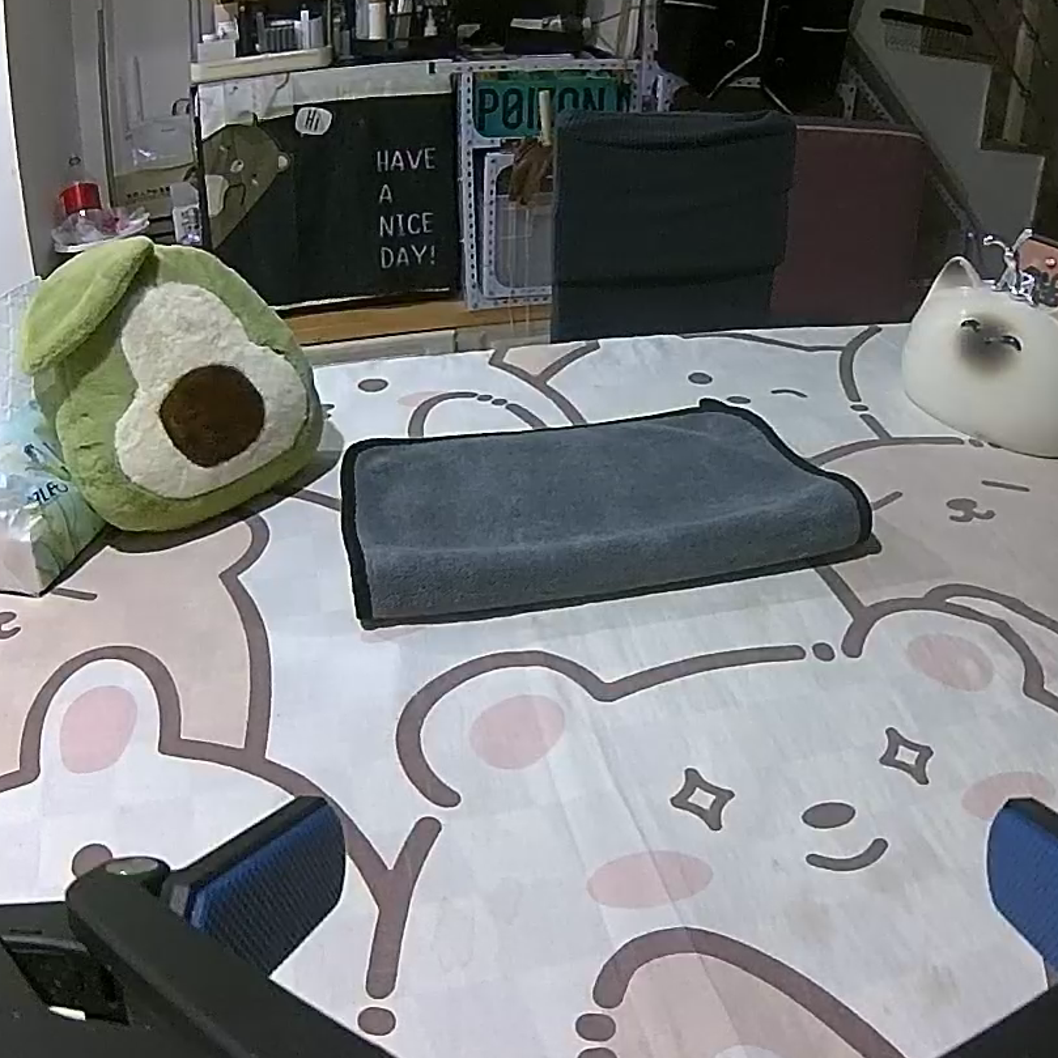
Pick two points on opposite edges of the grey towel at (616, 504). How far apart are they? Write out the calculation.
Actual size ≈ 29.9 cm
Opposite edges: (344, 537), (845, 478)
Size in pixels = √((845 - 344)² + (537 - 478)²) = 504 px
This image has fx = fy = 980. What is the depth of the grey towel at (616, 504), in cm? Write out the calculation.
Distance from the camera = focal length × actual size / size in pixels = 980 × 29.9 / 504 = 58.1 cm
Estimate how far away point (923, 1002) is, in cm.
33.7
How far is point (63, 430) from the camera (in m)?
0.503
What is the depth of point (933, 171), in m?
2.366
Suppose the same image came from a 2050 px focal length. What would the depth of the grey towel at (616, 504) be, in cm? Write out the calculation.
Distance from the camera = focal length × actual size / size in pixels = 2050 × 29.9 / 504 = 121.6 cm
